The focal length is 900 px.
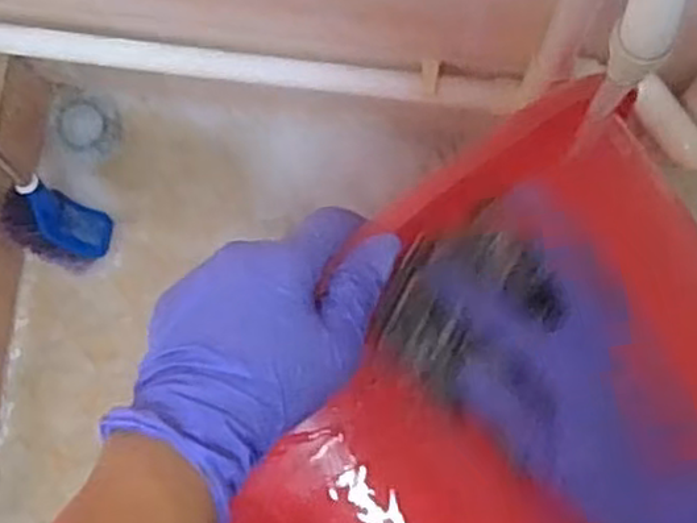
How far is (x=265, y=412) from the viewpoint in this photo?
33.9 cm

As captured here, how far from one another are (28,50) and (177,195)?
0.219 metres

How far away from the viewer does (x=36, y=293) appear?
95.5 centimetres

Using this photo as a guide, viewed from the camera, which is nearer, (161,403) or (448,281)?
(161,403)

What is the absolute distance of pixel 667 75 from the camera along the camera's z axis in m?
0.664

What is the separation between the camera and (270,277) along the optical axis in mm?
360

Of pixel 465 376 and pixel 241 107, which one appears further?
pixel 241 107

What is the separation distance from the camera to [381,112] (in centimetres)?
90.0

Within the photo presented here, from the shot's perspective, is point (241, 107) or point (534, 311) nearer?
point (534, 311)

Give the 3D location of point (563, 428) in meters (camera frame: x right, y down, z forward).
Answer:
(0.088, 0.069, 0.363)

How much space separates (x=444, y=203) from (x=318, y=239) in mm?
67

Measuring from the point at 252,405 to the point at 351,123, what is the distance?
608 millimetres

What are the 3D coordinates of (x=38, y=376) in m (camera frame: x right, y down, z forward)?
(-0.314, 0.117, 0.944)

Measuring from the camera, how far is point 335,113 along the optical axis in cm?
91.6

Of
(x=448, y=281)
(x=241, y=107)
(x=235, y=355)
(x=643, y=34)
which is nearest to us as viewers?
(x=643, y=34)

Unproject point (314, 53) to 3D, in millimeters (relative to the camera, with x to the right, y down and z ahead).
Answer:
(-26, -167, 730)

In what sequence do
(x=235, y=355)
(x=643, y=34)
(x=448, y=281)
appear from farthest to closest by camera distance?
(x=448, y=281) → (x=235, y=355) → (x=643, y=34)

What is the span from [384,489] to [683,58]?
0.427 meters

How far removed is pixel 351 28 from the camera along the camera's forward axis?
0.687 metres

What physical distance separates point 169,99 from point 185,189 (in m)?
0.095

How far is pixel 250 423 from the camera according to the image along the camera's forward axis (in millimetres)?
336

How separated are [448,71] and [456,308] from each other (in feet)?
1.291

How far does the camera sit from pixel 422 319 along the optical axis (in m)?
0.382
